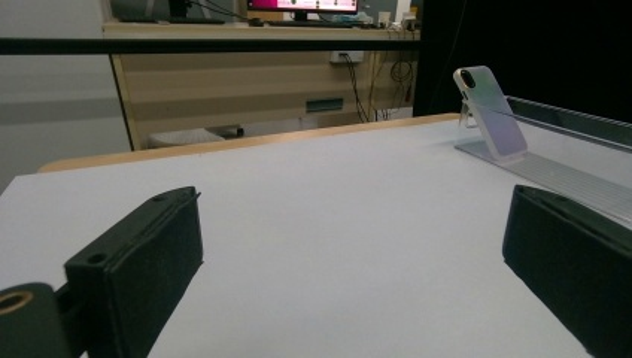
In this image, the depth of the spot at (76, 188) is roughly 34 cm.
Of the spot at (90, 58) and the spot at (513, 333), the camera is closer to the spot at (513, 333).
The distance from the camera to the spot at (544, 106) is 45 cm.
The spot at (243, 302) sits 22 cm from the camera.
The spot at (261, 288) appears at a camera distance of 23 cm.
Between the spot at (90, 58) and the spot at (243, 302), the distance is 129 cm.
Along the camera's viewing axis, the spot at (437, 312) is 21 cm out.
